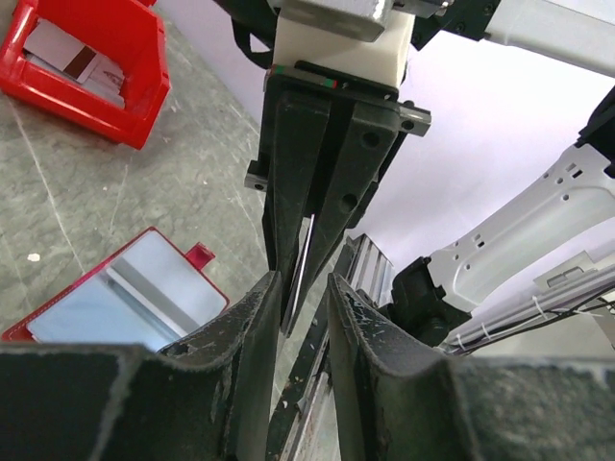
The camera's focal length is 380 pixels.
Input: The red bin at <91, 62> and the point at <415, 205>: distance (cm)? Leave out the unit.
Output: 55.0
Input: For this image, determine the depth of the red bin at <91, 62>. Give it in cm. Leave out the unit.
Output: 40.3
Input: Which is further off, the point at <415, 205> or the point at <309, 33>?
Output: point at <415, 205>
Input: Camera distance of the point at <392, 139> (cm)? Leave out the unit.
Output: 16.4
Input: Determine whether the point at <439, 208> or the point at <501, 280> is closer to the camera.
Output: point at <501, 280>
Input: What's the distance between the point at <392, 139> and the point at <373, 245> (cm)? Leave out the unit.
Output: 60.2
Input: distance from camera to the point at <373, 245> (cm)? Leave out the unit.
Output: 75.4
